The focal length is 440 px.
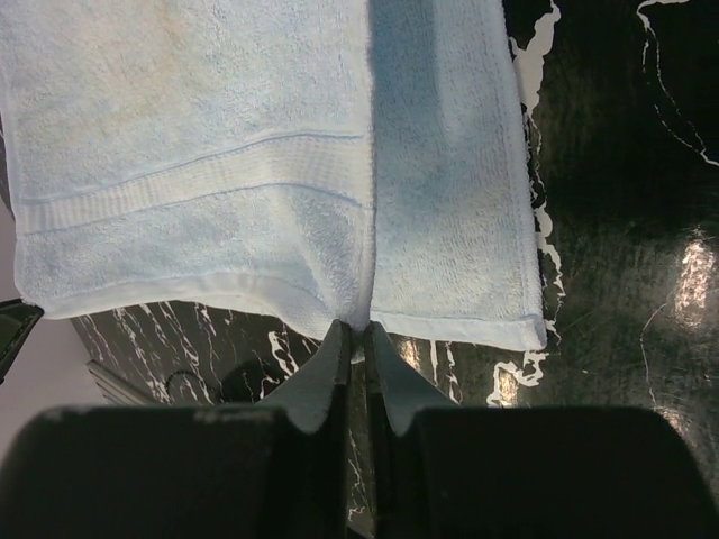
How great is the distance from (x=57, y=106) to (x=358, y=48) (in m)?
0.233

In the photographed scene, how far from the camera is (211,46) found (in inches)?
8.16

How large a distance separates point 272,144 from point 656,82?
0.146 m

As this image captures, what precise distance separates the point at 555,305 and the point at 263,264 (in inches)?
5.47

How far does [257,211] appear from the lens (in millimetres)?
216

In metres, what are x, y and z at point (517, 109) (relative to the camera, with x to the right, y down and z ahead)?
(0.052, -0.055, 0.147)

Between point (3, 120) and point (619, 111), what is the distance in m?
0.363

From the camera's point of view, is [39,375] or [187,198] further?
[39,375]

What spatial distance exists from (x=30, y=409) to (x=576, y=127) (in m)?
0.884

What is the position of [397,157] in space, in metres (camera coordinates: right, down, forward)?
(0.014, -0.049, 0.185)

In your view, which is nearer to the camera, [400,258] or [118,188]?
[400,258]

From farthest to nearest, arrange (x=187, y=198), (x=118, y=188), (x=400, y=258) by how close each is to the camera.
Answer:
1. (x=118, y=188)
2. (x=187, y=198)
3. (x=400, y=258)

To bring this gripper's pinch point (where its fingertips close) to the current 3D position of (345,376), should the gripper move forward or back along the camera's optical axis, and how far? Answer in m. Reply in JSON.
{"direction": "back", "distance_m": 0.049}

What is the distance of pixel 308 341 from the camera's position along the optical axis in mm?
295

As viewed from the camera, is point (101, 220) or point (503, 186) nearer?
point (503, 186)

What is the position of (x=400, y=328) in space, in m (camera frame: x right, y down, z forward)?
(0.019, 0.028, 0.229)

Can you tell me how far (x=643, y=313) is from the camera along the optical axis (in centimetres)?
15.4

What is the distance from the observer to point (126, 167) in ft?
0.874

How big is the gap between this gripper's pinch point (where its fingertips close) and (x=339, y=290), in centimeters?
2.9

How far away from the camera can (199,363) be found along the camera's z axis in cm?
43.4

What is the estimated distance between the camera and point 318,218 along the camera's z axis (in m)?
0.182

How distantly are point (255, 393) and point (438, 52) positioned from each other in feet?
1.047

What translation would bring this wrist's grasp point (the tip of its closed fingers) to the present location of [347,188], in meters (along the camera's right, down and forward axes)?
(-0.005, -0.053, 0.022)

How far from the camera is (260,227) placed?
21.9cm

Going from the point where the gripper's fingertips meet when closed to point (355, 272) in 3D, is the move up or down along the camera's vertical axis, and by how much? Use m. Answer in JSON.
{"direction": "up", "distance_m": 0.020}

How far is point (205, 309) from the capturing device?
368 mm

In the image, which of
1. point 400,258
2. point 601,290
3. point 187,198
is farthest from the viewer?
point 187,198
